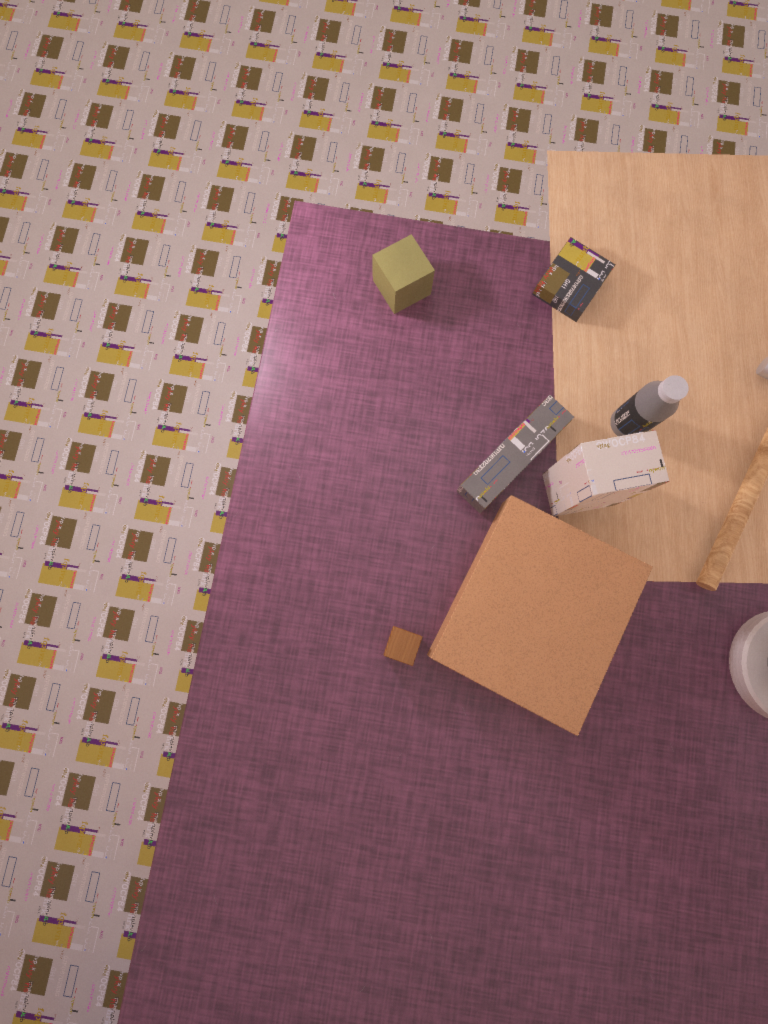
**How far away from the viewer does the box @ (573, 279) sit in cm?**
82.6 cm

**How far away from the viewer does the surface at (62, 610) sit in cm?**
150.3 cm

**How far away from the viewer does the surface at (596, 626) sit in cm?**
72.1 cm

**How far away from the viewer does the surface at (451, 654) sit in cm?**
71.4 cm

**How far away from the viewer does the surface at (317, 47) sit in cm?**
178.0 cm

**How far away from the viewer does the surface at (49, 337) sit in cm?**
162.2 cm

